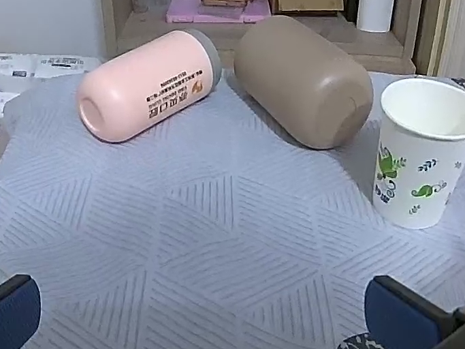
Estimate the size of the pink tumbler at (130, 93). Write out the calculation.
Actual size ≈ 12.3 cm
Edges: (82, 120), (215, 46)
Apparent size = √((215 − 82)² + (120 − 46)²) = 152 px
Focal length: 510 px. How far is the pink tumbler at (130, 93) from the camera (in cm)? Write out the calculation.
Depth = focal length × actual size / apparent size = 510 × 12.3 / 152 = 41.3 cm
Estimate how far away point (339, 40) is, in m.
0.766
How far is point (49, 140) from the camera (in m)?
0.396
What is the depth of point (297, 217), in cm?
32.2
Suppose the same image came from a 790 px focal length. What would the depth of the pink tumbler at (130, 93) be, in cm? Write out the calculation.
Depth = focal length × actual size / apparent size = 790 × 12.3 / 152 = 63.9 cm
